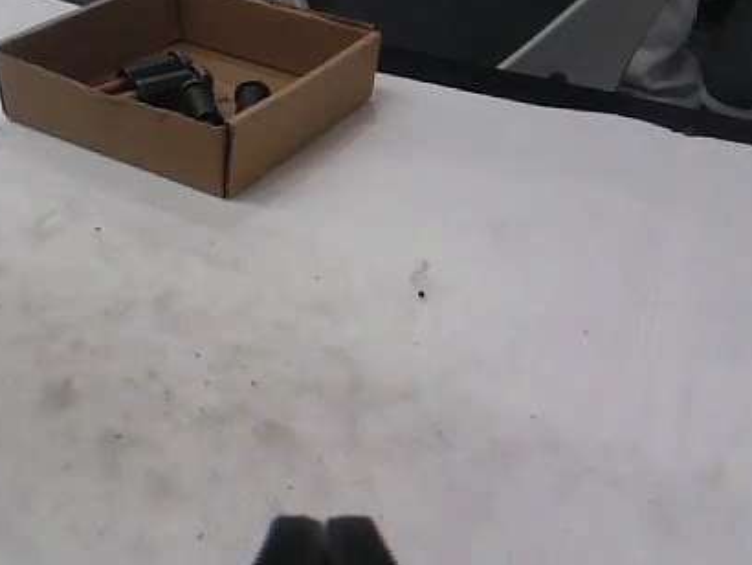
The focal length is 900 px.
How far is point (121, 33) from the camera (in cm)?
54.6
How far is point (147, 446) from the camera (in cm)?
31.3
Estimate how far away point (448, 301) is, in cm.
39.1
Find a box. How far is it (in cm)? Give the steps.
Pixel: (171, 140)
Edges: (10, 38), (336, 121)
Apparent size = √((336 − 10)² + (121 − 38)²) = 336 px
Actual size ≈ 17.9 cm
Depth = focal length × actual size / apparent size = 900 × 17.9 / 336 = 47.9 cm
